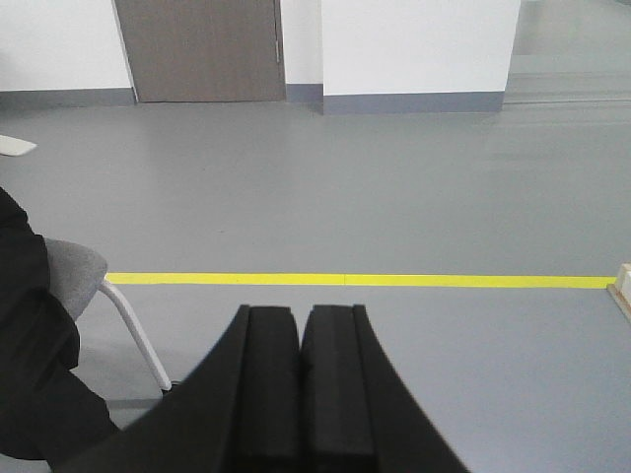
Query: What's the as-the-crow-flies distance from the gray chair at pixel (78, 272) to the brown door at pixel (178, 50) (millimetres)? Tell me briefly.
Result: Roughly 2207 mm.
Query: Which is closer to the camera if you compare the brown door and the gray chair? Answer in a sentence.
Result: The gray chair is nearer.
